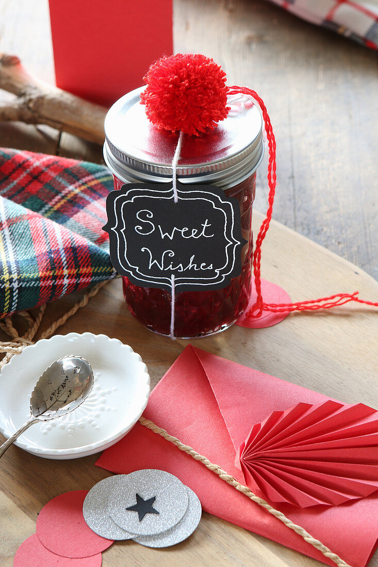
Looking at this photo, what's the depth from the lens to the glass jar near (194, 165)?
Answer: Estimated at 38.7 cm.
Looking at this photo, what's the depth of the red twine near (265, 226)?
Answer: Estimated at 46.4 cm.
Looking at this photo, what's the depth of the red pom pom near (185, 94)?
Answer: Estimated at 38.7 cm.
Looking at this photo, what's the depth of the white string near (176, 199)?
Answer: Estimated at 39.6 cm.
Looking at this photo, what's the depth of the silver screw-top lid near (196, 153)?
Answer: Estimated at 39.1 cm.
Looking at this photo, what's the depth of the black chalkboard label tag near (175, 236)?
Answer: Estimated at 40.9 cm.
